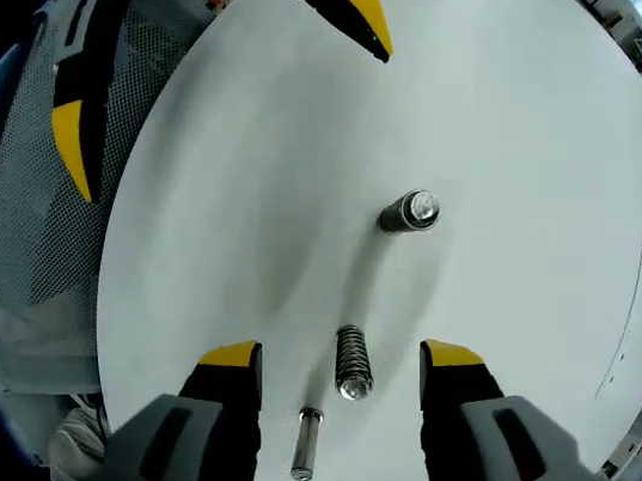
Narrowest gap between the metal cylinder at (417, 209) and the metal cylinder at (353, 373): 58 millimeters
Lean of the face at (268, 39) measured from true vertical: 90°
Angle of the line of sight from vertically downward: 5°
